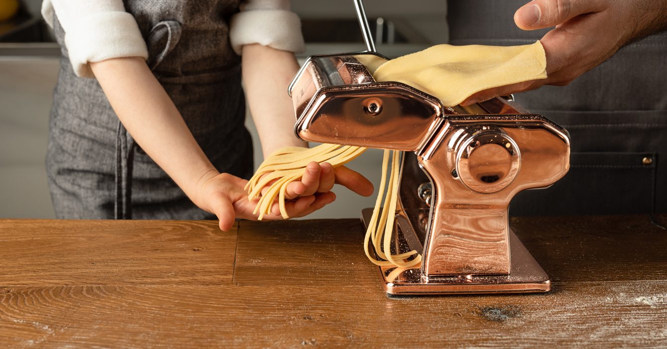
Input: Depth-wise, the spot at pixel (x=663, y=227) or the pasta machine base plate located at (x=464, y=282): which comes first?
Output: Going with the pasta machine base plate located at (x=464, y=282).
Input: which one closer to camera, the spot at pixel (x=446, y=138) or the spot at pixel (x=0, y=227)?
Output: The spot at pixel (x=446, y=138) sits closer.
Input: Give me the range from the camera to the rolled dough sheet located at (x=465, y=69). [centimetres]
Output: 86.5 cm or so.
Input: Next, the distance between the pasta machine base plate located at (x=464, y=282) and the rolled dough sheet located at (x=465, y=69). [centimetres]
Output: Roughly 19.8 cm in a straight line.
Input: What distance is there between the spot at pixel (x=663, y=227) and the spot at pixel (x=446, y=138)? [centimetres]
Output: About 34.6 cm.
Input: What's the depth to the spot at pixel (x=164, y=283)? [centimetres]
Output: Somewhere near 88.0 cm.
